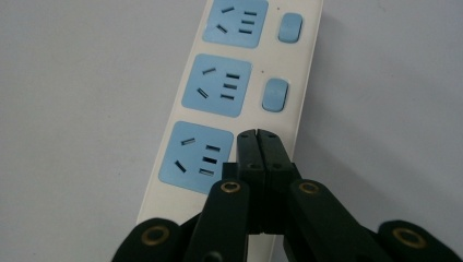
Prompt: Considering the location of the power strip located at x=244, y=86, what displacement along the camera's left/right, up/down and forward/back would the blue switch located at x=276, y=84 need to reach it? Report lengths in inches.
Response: left 0.7 in, down 0.0 in, forward 0.1 in

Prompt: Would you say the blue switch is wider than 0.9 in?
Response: no

